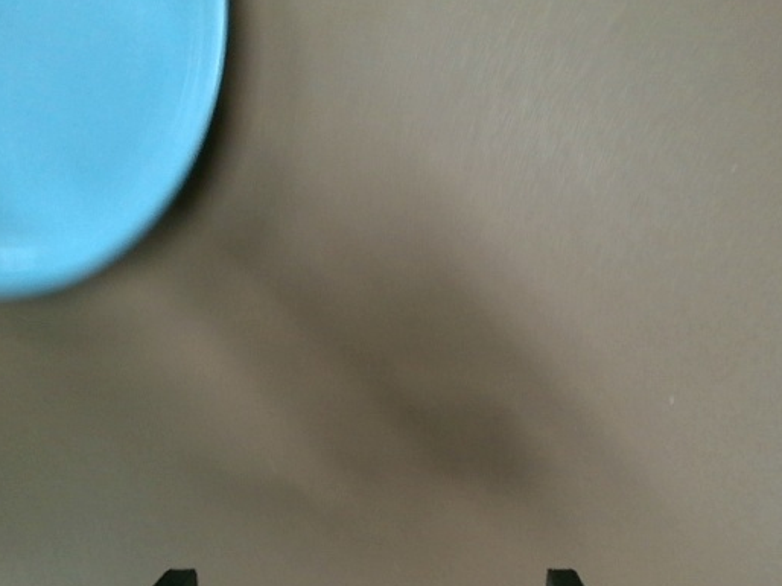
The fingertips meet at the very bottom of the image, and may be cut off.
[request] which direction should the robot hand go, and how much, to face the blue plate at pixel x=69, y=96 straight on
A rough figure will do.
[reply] 0.11 m left and 0.15 m up
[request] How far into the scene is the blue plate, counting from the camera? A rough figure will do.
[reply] 0.21 m
